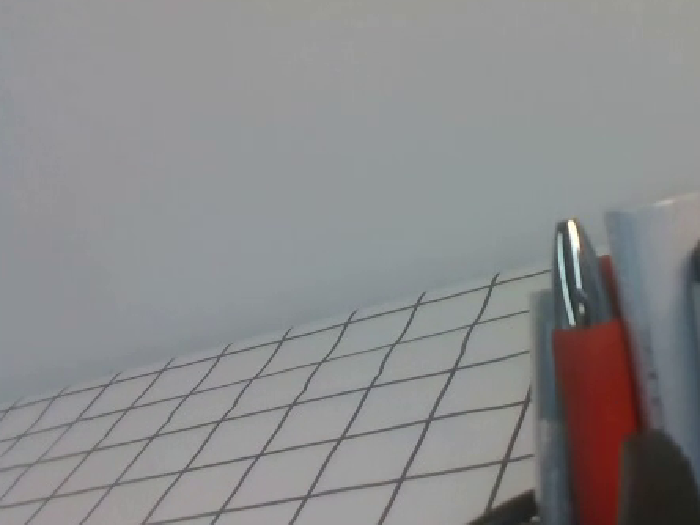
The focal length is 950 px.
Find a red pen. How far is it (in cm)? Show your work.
Location: (589, 341)
Opposite edges: (561, 398), (633, 388)
Apparent size = √((633 - 561)² + (398 - 388)²) = 73 px
True size ≈ 1.1 cm
Depth = focal length · true size / apparent size = 950 · 1.1 / 73 = 14.3 cm
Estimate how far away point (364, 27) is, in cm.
51.9
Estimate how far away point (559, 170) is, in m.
0.534
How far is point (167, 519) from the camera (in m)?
0.489
